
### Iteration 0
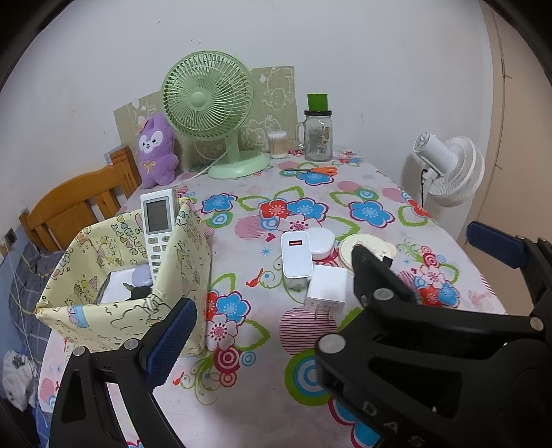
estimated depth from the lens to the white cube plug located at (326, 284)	21 cm

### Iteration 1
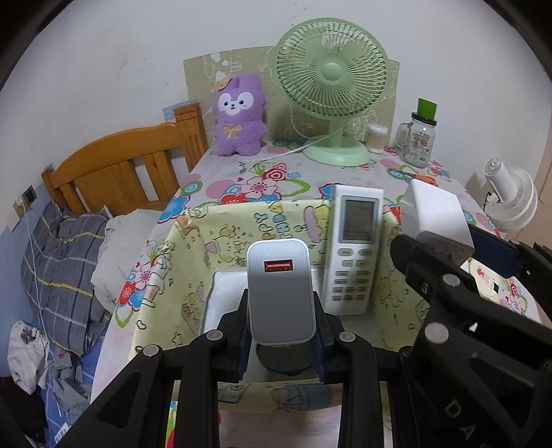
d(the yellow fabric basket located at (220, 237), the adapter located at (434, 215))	18 cm

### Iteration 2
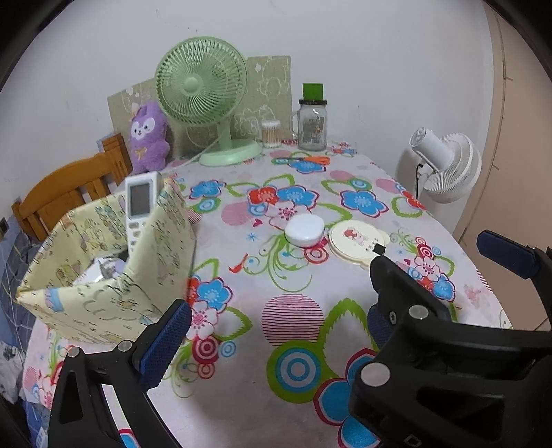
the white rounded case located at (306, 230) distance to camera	25 cm
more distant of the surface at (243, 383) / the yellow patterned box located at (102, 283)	the surface at (243, 383)

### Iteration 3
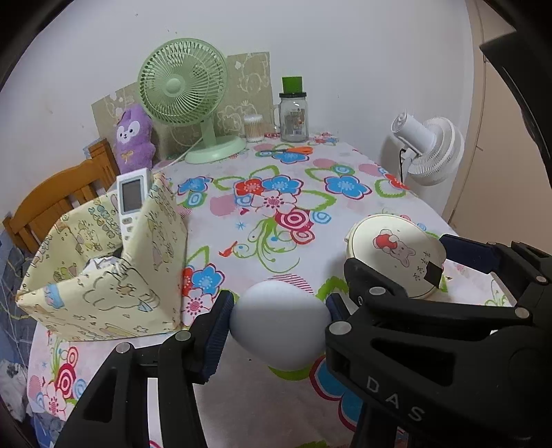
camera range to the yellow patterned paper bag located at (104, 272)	11 cm

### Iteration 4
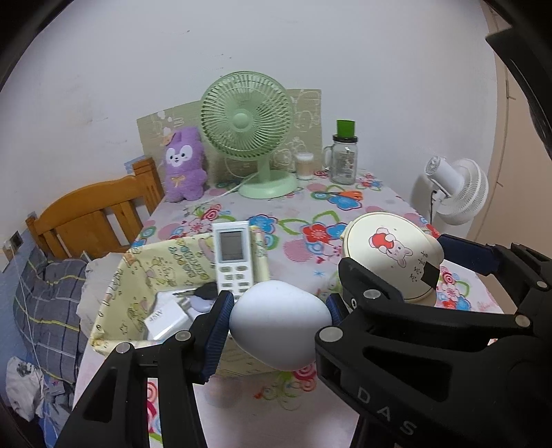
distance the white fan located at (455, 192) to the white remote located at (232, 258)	83 cm
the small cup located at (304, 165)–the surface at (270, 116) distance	24 cm

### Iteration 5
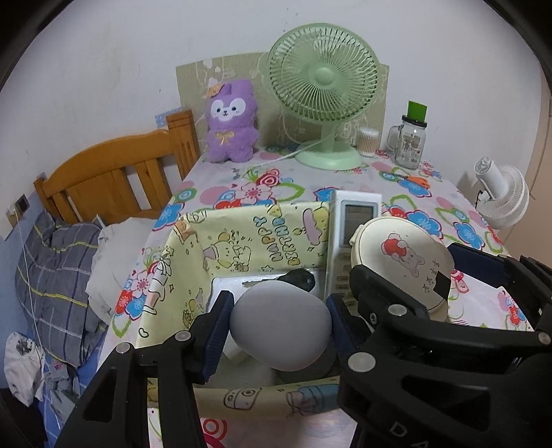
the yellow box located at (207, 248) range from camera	20 cm
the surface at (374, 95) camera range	31 cm
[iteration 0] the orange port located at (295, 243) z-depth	20 cm
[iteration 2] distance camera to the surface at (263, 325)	18 cm
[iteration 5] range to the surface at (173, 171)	61 cm
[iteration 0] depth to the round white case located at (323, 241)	27 cm
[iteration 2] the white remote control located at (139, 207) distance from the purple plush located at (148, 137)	42 cm
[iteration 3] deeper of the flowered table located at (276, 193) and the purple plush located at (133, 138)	the purple plush
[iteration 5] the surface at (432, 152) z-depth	56 cm
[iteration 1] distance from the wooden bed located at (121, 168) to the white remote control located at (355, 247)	79 cm
